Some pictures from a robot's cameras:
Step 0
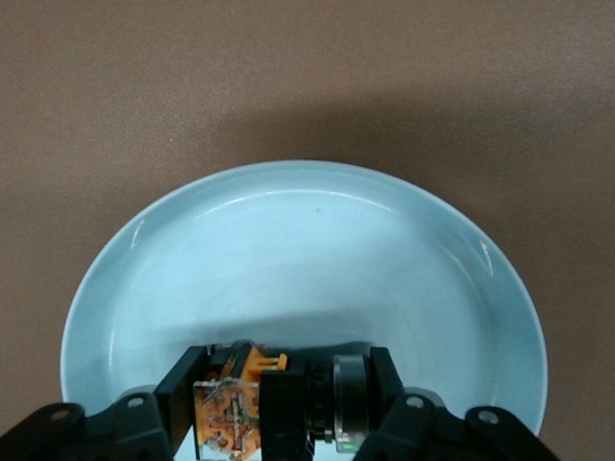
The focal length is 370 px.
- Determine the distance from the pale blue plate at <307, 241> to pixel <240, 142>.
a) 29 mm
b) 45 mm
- b)
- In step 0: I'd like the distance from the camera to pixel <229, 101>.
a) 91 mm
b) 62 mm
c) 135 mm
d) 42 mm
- c)
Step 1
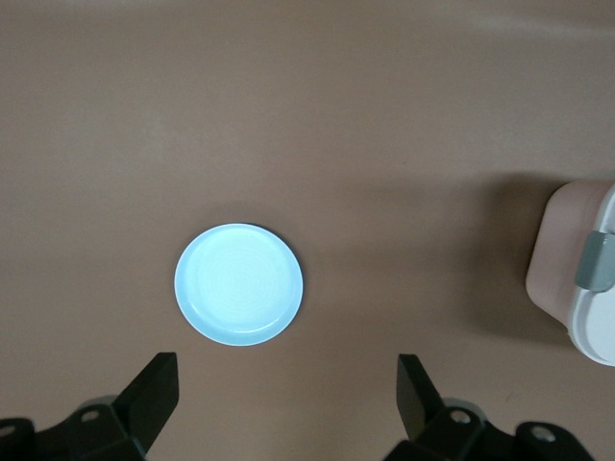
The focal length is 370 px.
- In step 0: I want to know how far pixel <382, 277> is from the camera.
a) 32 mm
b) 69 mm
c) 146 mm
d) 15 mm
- c)
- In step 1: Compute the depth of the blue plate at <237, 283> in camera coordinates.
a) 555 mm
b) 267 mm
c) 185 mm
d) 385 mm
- a)
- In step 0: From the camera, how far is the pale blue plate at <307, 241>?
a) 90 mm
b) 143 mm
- b)
